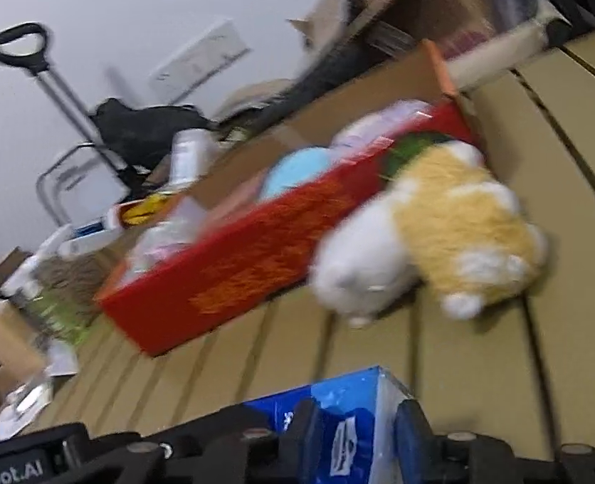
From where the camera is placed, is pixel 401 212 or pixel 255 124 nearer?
pixel 401 212

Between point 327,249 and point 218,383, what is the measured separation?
119 millimetres

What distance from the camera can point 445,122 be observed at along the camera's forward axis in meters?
0.299

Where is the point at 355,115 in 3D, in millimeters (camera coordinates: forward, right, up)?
(531, 57, 130)

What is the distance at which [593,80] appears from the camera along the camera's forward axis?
369 millimetres

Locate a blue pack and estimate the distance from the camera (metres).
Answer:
(350, 394), 0.145 metres

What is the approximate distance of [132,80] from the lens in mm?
1205

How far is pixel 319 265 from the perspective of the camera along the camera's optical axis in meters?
0.306

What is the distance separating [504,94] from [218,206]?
1.029 feet

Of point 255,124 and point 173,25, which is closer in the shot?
point 255,124

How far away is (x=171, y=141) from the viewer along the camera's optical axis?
1009mm

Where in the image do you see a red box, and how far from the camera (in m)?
(243, 273), 0.378 m

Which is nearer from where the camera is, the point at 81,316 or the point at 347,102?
the point at 347,102

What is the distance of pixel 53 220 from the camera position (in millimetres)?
1450

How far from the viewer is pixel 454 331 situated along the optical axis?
0.242m

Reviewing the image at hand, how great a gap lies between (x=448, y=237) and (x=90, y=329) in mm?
588

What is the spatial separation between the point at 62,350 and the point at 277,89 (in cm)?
45.5

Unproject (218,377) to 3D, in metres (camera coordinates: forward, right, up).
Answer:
(0.347, -0.054, -0.090)

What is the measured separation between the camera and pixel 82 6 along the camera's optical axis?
1120mm
